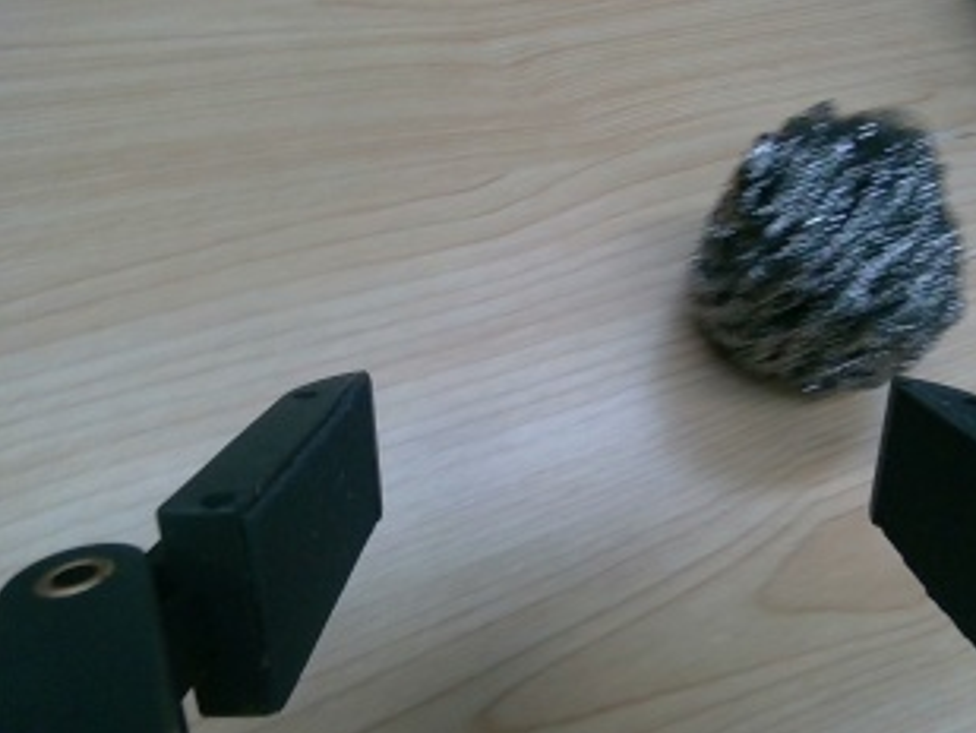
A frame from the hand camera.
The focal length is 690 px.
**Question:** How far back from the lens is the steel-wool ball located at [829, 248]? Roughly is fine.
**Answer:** 14 cm

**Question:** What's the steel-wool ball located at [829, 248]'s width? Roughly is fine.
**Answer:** 5 cm

